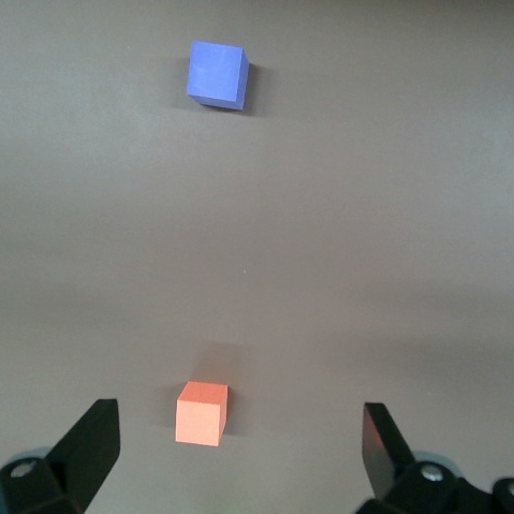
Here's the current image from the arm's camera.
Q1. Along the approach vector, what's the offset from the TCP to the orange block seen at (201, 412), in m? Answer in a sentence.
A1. The along-axis distance from the fingertips to the orange block seen at (201, 412) works out to 0.383 m.

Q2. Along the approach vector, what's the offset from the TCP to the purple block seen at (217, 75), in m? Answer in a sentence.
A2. The along-axis distance from the fingertips to the purple block seen at (217, 75) works out to 0.346 m.

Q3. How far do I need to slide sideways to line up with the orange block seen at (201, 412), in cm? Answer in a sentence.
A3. To line the gripper up with the orange block seen at (201, 412), it needs to move 8.3 cm left.

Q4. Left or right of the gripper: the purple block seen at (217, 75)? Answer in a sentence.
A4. In the photo, the purple block seen at (217, 75) is found to the left of the gripper.

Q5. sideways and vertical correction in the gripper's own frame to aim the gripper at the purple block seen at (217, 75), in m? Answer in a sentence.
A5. The in-plane displacement from the gripper axis to the purple block seen at (217, 75) amounts to 0.049 m left and 0.234 m up.

